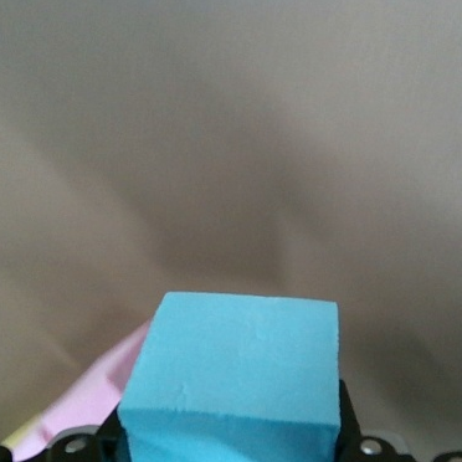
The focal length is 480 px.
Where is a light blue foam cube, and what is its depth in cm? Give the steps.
Position in the image: (229, 410)
Opposite edges: (118, 411), (338, 411)
Span in pixels = 338 - 118 = 220 px
True span ~ 5.9 cm
Depth = focal length * true span / span in pixels = 480 * 5.9 / 220 = 12.9 cm
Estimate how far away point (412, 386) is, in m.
0.279
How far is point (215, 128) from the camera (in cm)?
25.3
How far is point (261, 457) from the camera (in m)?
0.129
